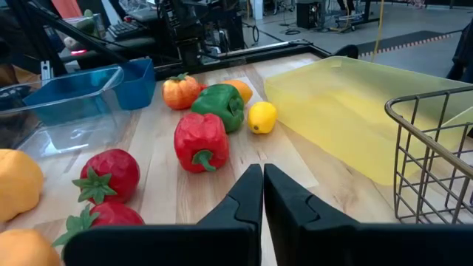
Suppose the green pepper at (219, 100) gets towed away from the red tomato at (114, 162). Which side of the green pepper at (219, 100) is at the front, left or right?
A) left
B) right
B) right
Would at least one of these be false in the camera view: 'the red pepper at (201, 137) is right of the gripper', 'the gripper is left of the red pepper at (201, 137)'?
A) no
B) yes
B) yes
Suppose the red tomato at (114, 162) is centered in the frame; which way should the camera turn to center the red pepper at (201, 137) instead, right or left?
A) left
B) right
B) right
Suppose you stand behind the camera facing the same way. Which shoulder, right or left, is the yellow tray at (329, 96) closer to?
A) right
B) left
A) right
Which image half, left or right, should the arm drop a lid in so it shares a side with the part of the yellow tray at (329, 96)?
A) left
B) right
B) right
